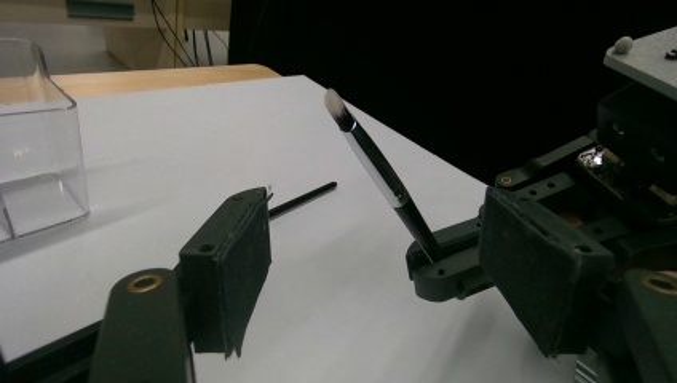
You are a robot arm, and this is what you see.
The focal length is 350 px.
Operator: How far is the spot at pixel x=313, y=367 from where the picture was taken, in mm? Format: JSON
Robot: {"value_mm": 209}
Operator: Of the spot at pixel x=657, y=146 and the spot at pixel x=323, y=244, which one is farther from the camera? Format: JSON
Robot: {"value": "spot at pixel x=323, y=244"}
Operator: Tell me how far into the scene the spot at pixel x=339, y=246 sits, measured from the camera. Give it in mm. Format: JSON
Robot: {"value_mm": 298}
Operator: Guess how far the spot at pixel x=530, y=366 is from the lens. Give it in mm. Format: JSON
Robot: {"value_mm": 257}
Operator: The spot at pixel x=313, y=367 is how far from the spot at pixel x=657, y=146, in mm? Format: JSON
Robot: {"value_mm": 200}
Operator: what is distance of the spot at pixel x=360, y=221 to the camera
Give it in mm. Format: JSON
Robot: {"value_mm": 334}
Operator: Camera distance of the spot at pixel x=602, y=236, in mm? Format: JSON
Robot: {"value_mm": 144}
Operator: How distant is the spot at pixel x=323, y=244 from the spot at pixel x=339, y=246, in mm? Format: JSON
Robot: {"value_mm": 14}
